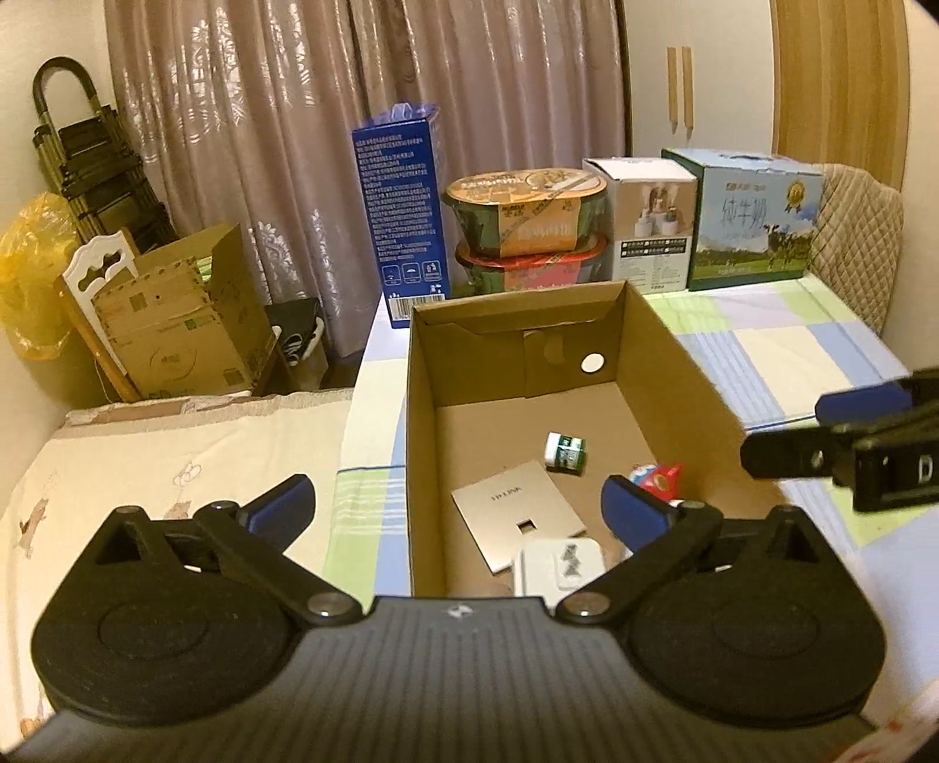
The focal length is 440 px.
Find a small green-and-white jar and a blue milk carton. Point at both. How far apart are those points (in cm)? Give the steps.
Small green-and-white jar: pixel (564, 451), depth ≈ 37.4 cm
Blue milk carton: pixel (402, 217), depth ≈ 50.2 cm
Gap in the image plane ≈ 30.2 cm
Depth gap = 50.2 − 37.4 = 12.8 cm
Distance = √(gap in the image plane² + depth gap²) = √(30.2² + 12.8²) = 32.8 cm
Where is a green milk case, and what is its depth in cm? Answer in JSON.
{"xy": [754, 217], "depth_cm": 52.6}
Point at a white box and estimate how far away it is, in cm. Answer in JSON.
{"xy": [648, 225], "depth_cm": 54.0}
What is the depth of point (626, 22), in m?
1.01
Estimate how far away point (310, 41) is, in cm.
109.6
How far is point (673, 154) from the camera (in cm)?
54.7
